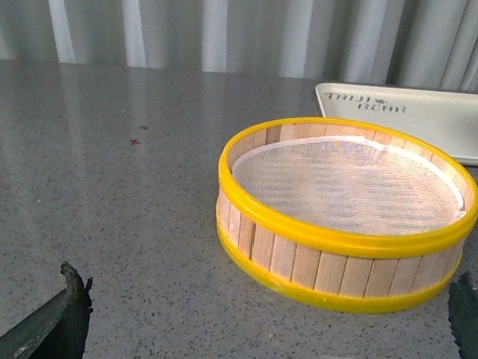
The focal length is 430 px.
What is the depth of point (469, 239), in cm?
40.3
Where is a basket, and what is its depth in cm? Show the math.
Pixel: (339, 267)
Endpoints: (220, 186), (463, 242)
Size in the image = sqrt((463 - 220)**2 + (242 - 186)**2) = 249 px
Real size ~ 18.3 cm
Depth = focal length * real size / size in the image = 430 * 18.3 / 249 = 31.6 cm
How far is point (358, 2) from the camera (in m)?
0.751
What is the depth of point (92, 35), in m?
0.810
